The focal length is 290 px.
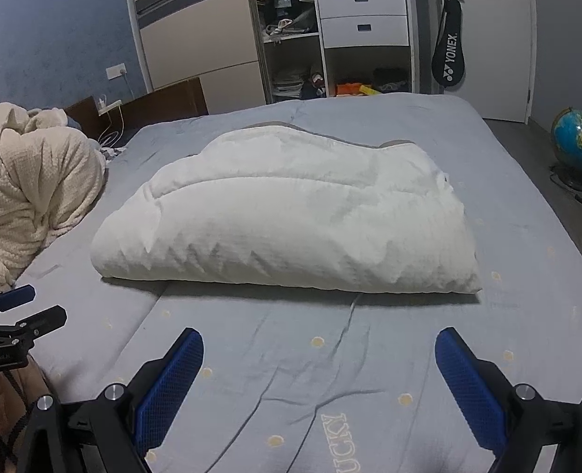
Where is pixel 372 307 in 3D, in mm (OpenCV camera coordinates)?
(86, 76, 291)

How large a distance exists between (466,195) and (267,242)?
35.4cm

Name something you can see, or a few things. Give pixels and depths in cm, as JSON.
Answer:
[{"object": "grey bedsheet", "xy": [416, 369], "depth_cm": 22.4}, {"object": "black racket cover", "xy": [449, 57], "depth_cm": 147.6}]

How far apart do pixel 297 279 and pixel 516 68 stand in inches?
92.95

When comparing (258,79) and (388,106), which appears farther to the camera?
(258,79)

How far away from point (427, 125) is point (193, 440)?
83.7 cm

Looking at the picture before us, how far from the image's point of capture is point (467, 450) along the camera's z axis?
0.15m

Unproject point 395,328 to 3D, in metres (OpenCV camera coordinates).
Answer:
(0.103, 0.092, 0.265)

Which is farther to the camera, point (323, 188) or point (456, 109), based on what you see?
point (456, 109)

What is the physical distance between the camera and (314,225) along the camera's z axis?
288 millimetres

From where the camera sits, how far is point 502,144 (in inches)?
53.86

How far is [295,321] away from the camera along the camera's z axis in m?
0.30

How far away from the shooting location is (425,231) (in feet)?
0.88

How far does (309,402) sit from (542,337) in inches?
9.97

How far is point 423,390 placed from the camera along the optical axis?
206 millimetres

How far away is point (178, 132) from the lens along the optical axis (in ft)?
3.73

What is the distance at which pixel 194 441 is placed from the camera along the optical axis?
0.20 metres

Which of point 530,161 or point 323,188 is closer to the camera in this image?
point 323,188
